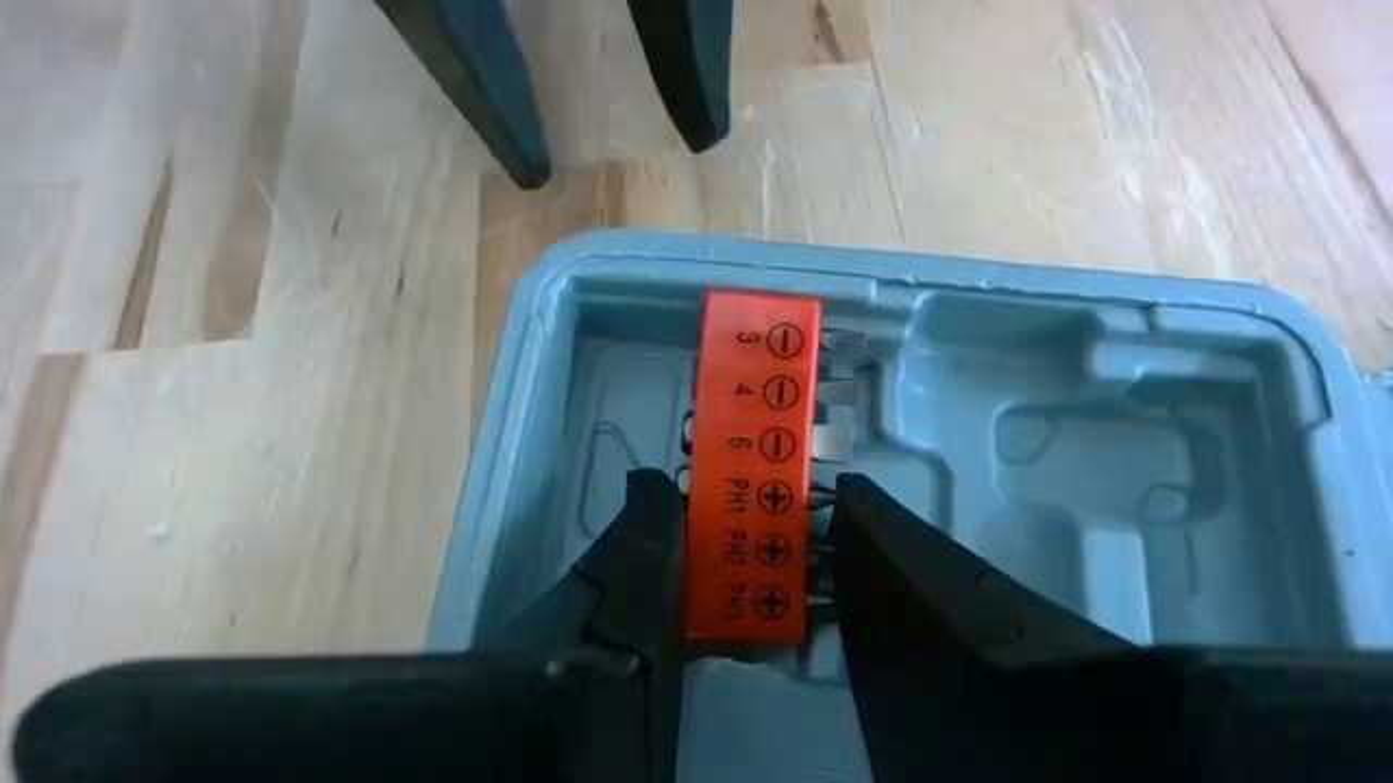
Judging from the image, the red bit holder is about 53 mm long.
For the red bit holder, the width is 18 mm.
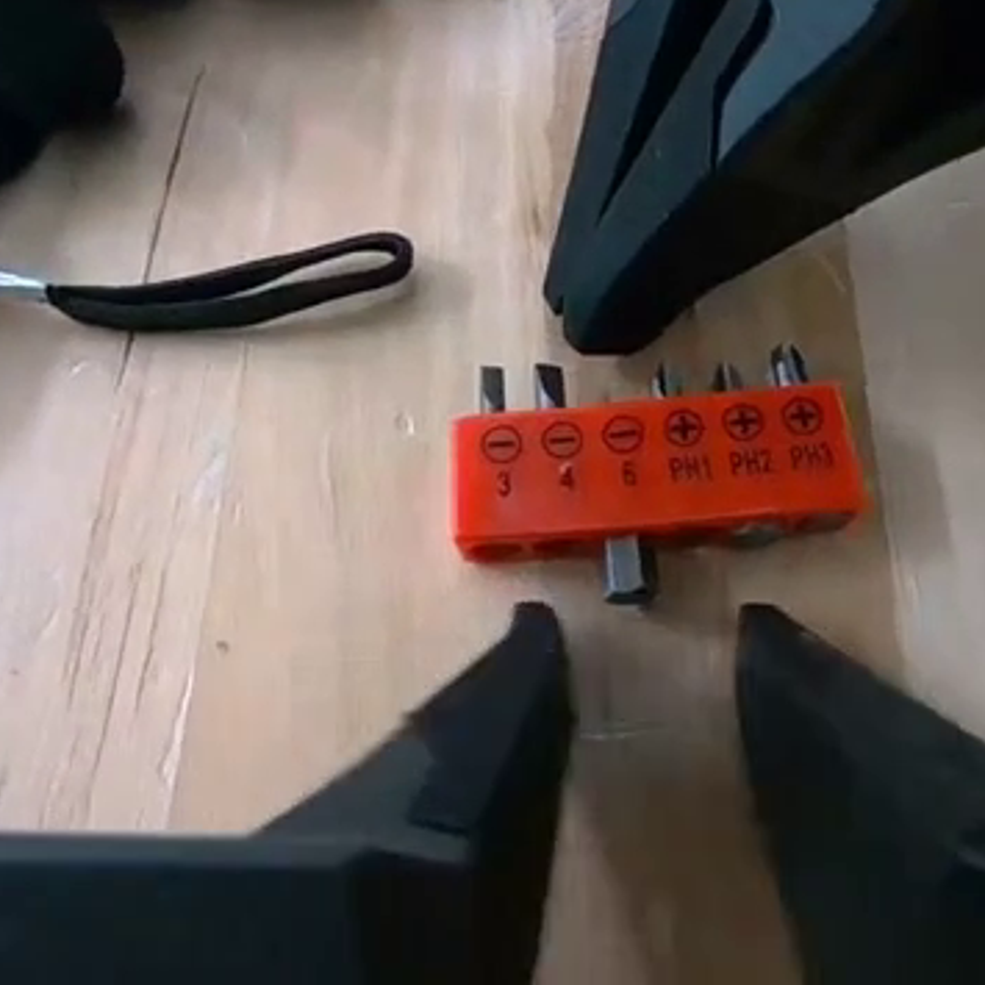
Judging from the image, the orange bit holder is about 48 mm long.
For the orange bit holder, the width is 18 mm.
